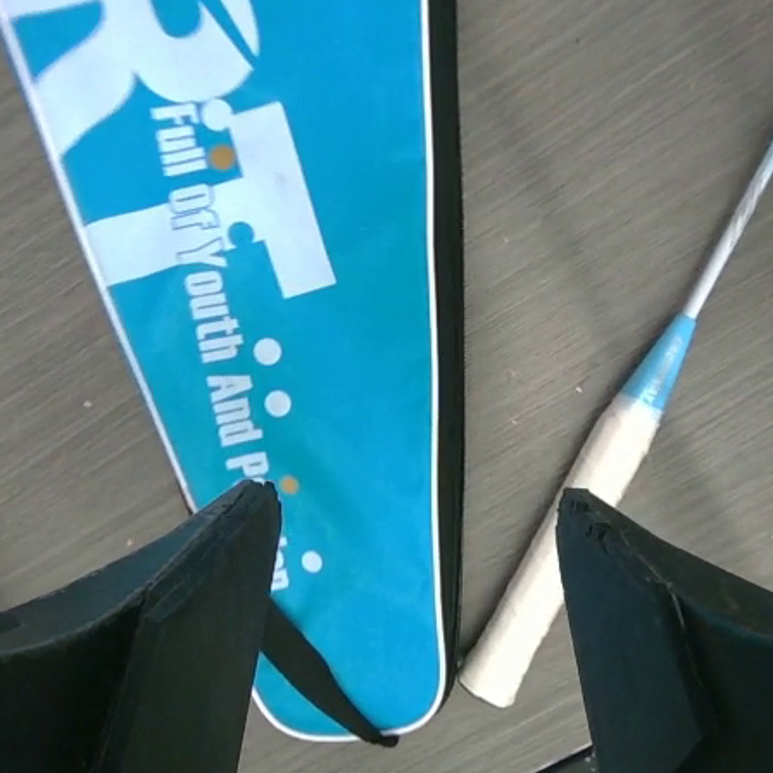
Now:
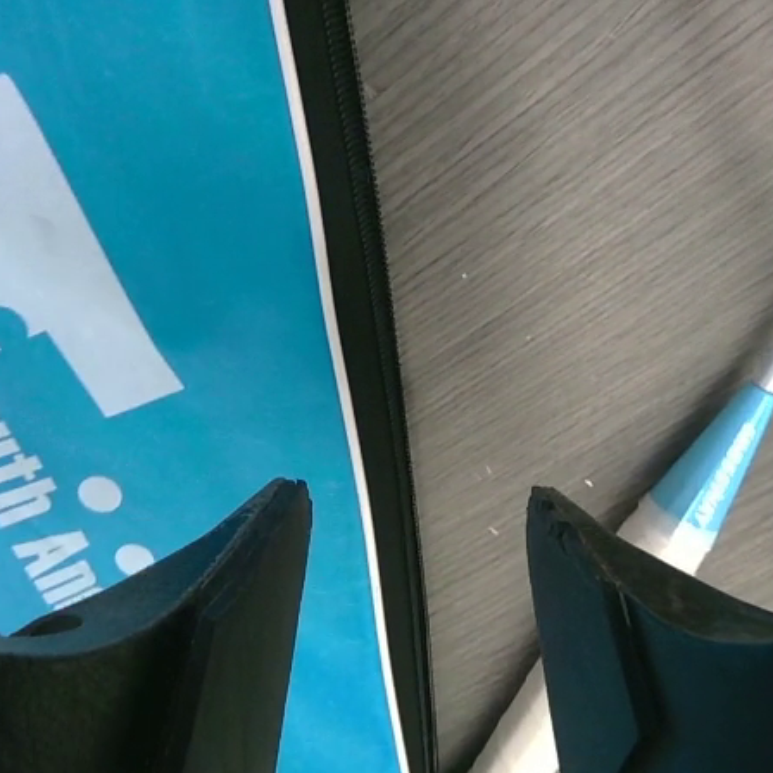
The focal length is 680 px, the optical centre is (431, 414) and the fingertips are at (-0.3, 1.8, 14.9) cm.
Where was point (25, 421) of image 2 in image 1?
[236, 295]
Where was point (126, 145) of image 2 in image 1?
[334, 140]
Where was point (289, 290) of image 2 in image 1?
[409, 224]
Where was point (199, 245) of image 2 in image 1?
[363, 196]
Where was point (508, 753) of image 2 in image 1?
[515, 600]
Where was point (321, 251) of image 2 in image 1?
[431, 201]
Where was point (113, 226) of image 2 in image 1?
[317, 183]
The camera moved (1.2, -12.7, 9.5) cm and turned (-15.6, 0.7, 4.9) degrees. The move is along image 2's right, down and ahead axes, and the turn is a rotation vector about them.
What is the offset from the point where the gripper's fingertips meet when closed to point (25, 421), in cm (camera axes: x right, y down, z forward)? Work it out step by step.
Match in image 1: (236, 295)
Lens distortion: small
Corrected for the turn = (236, 295) rotated by (15.6, -0.7, -4.9) degrees = (191, 109)
Shift in y = 109 − 421 = -312 px
Pixels from centre = 109 − 414 = -305 px
Depth = (focal length × move down − pixels from centre × move ahead) / shift = (680 × (-12.7) − (-305) × 9.5) / (-312) = (-8636 − (-2897.5)) / (-312) = -5738.5 / (-312) = 18.4 cm
Right of the camera = (x − centre x) × depth / focal length = (25 − 431) × 18.4 / 680 = -11.0 cm
Down from the camera = (y − centre y) × depth / focal length = (421 − 414) × 18.4 / 680 = 0.2 cm
Offset = (right, down, depth) − fingertips = (-11.0, 0.2, 18.4) − (-0.3, 1.8, 14.9) = (-10.7, -1.6, 3.5) cm
Would the fingertips close on that exact spot? no
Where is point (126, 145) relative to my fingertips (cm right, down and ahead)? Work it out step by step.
Match in image 1: (334, 140)
Lens distortion: small
Corrected for the turn = (334, 140) rotated by (15.6, -0.7, -4.9) degrees = (273, -97)
Shift in y = -97 − 145 = -242 px
Pixels from centre = -97 − 414 = -511 px
Depth = (focal length × move down − pixels from centre × move ahead) / shift = (680 × (-12.7) − (-511) × 9.5) / (-242) = (-8636 − (-4854.5)) / (-242) = -3781.5 / (-242) = 15.6 cm
Right of the camera = (x − centre x) × depth / focal length = (126 − 431) × 15.6 / 680 = -7.0 cm
Down from the camera = (y − centre y) × depth / focal length = (145 − 414) × 15.6 / 680 = -6.2 cm
Offset = (right, down, depth) − fingertips = (-7.0, -6.2, 15.6) − (-0.3, 1.8, 14.9) = (-6.7, -8.0, 0.7) cm
Would the fingertips close on that exact spot? no
